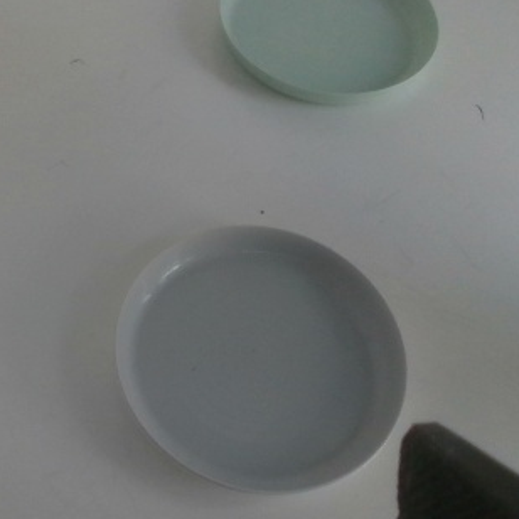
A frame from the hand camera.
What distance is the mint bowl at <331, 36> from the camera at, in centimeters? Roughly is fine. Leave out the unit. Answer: 69
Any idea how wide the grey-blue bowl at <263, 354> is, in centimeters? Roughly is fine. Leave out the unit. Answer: 18
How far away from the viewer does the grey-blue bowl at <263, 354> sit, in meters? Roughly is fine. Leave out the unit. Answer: 0.51
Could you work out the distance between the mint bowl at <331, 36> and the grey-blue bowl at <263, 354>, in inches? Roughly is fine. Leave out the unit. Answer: 13
